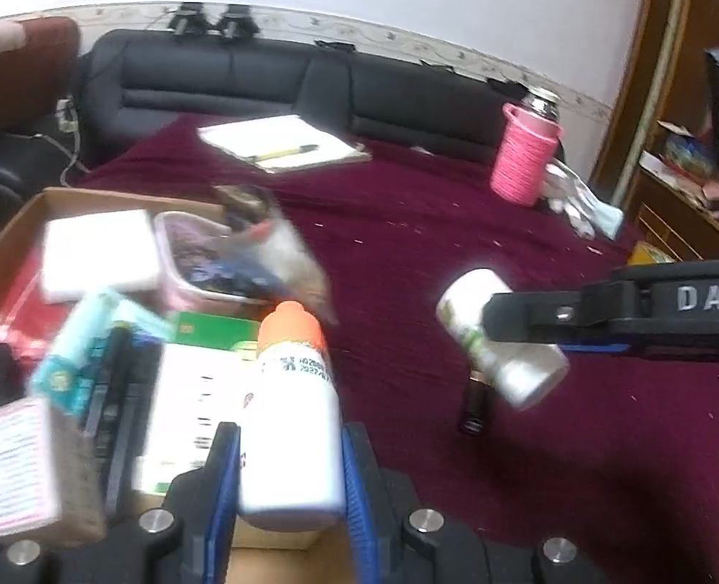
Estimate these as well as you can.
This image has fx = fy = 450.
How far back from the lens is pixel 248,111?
In camera coordinates, pixel 248,111 has a depth of 138.7 centimeters.
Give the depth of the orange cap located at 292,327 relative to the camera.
Seen from the camera, the orange cap located at 292,327 lies at a depth of 12.9 centimeters.
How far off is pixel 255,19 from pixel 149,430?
Pixel 149,430 and pixel 255,19 are 175.4 centimeters apart.
